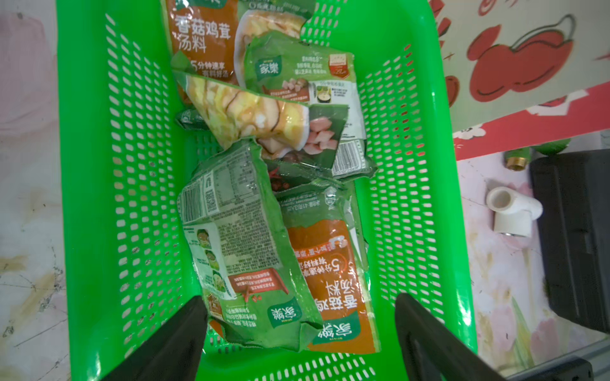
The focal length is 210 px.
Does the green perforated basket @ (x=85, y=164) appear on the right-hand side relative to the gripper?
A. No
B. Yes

A

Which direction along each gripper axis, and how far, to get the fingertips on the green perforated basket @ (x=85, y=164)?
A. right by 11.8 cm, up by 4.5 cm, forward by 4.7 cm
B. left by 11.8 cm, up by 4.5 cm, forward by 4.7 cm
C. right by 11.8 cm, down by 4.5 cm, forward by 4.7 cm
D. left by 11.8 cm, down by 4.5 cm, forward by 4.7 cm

B

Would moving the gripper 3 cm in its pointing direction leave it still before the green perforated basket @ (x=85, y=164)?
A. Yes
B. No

A

